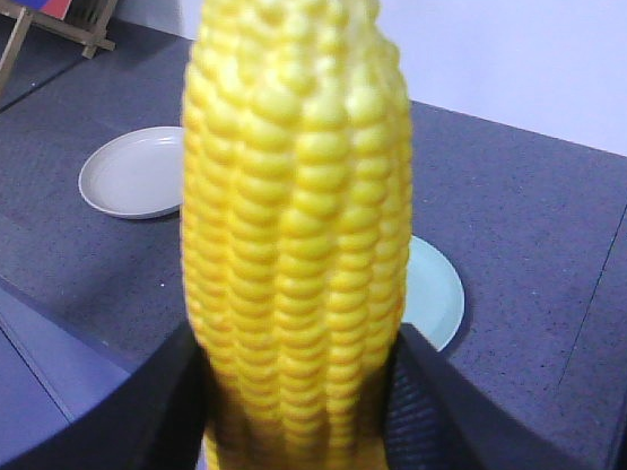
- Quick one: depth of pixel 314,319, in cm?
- about 9cm
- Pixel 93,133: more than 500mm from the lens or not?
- yes
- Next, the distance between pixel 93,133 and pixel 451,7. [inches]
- about 23in
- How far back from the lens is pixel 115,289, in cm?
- about 68cm
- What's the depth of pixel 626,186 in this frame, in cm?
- about 74cm
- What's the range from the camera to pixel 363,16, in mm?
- about 76mm
